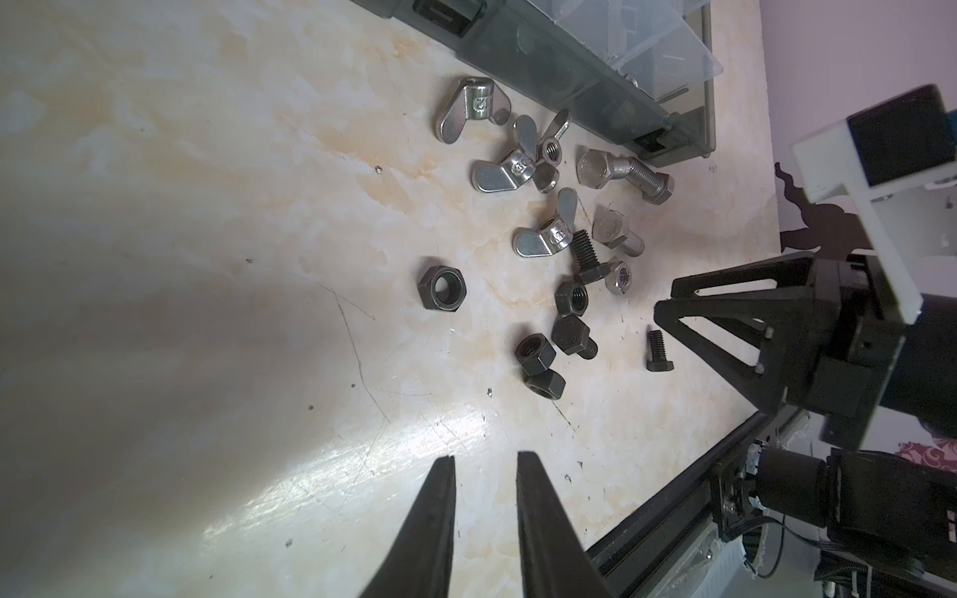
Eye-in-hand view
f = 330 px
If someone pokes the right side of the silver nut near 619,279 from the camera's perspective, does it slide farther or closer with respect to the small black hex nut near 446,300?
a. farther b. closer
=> b.
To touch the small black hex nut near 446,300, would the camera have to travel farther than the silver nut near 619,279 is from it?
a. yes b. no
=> b.
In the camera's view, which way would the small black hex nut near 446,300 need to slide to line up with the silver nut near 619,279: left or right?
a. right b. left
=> a.
